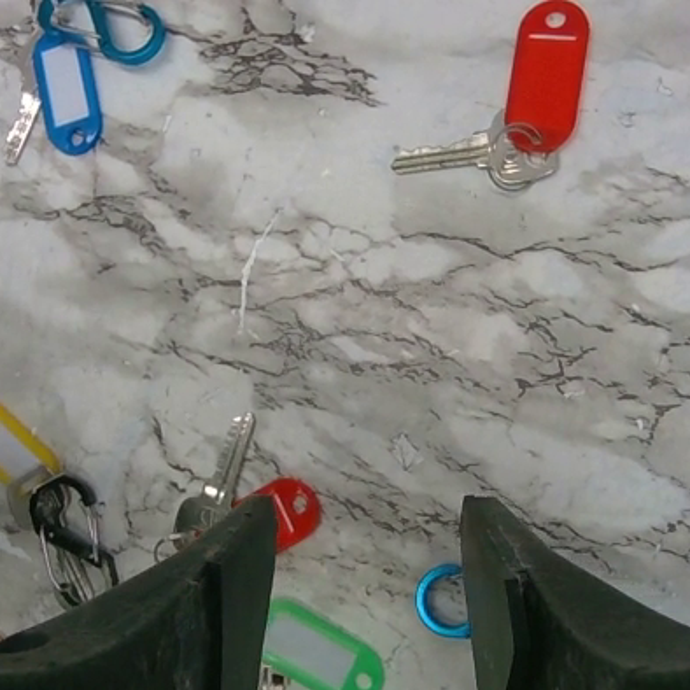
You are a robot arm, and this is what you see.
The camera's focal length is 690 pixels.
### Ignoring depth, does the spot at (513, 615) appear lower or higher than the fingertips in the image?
lower

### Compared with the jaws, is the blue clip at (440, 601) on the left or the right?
right

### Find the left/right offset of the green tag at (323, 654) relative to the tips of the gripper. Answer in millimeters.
left: 18 millimeters

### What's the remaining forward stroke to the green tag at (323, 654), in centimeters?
0.5 centimeters

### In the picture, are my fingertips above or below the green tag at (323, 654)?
above

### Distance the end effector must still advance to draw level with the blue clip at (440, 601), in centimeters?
1.5 centimeters

